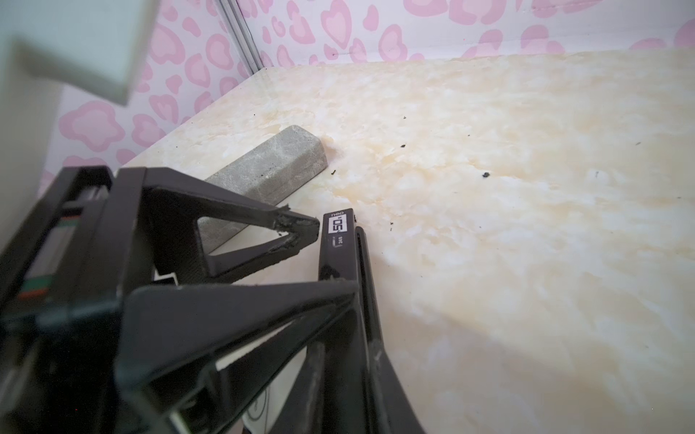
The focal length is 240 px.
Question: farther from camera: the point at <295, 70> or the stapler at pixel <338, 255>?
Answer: The point at <295, 70>.

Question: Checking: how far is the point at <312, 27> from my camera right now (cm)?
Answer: The depth is 51.5 centimeters.

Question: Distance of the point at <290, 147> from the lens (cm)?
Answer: It's roughly 25.9 centimeters from the lens.

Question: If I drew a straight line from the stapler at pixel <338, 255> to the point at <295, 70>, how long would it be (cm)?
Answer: I'd say 51.8 centimeters.

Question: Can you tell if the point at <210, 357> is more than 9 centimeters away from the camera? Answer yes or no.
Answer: No

